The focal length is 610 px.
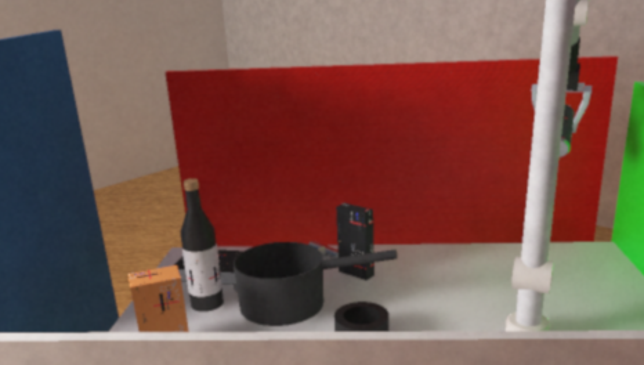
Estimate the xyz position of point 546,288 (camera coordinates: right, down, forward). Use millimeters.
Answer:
(430, 203, 1154)

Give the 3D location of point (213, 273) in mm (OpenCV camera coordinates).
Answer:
(-244, 205, 1376)

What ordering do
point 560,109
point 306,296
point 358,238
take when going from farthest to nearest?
point 358,238 → point 306,296 → point 560,109

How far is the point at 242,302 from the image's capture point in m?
1.344

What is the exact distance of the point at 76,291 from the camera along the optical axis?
5.271ft

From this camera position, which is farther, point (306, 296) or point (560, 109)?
point (306, 296)

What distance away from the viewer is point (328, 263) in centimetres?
134.4

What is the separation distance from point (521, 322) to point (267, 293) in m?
0.525

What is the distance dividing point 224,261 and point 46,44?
26.56 inches

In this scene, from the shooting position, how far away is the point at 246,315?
4.412 feet

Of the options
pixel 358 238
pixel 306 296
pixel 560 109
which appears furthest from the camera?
pixel 358 238

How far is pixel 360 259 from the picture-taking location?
1.328 m

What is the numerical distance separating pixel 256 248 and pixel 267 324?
204 millimetres

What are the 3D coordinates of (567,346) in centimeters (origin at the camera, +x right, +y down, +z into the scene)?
(33.2, 22.2, 80.8)

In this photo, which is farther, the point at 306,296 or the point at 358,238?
the point at 358,238

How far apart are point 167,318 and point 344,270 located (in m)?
0.489

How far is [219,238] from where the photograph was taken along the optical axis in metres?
1.946

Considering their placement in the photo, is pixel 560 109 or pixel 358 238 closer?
pixel 560 109

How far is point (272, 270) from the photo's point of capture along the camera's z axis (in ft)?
4.860

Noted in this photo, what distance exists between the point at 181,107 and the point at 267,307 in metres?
0.770

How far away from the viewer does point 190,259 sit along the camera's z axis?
1.356m

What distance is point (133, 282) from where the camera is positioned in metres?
1.190

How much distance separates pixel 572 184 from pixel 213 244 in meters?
1.081
